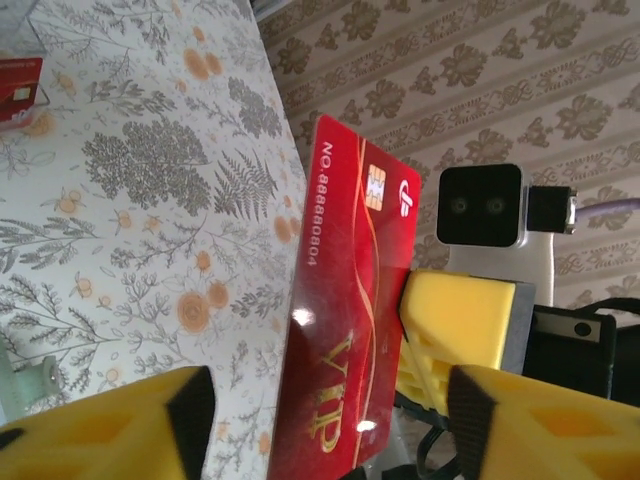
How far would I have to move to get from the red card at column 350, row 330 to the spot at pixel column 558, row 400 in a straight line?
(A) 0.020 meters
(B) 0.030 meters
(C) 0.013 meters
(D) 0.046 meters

(D)

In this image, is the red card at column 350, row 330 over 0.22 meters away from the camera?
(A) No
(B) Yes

(A)

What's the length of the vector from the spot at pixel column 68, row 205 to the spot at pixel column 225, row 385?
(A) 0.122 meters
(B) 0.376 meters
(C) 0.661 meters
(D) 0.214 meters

(D)

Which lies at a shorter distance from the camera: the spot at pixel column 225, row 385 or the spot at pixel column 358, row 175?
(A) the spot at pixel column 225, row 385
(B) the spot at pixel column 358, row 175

(B)

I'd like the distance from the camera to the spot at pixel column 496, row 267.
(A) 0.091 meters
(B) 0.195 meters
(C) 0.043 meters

(B)

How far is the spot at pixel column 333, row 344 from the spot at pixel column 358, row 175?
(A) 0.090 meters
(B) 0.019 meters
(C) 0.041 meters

(C)

